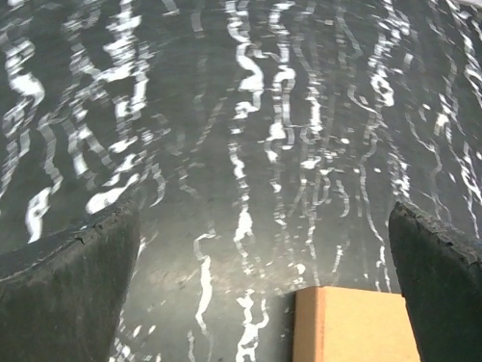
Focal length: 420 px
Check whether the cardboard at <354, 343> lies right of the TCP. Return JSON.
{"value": true}
